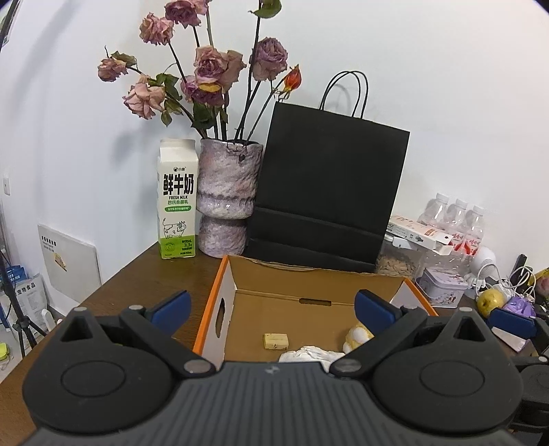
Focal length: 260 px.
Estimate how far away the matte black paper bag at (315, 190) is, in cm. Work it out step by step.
Actual size ≈ 25.2 cm
Endpoints: (259, 177), (392, 208)
Apparent size = √((392 − 259)² + (208 − 177)²) = 137 px
Depth = focal length × actual size ÷ apparent size = 260 × 25.2 ÷ 137 = 47.8 cm
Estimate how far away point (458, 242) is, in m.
0.50
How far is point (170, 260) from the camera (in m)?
0.49
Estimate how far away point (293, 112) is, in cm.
42.3
